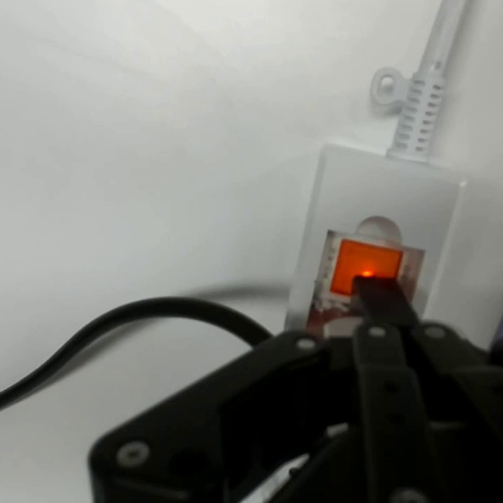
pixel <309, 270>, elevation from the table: 0.039m
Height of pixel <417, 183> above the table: 0.039m
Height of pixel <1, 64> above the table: 0.000m
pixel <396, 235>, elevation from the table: 0.039m
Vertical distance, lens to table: 0.209m
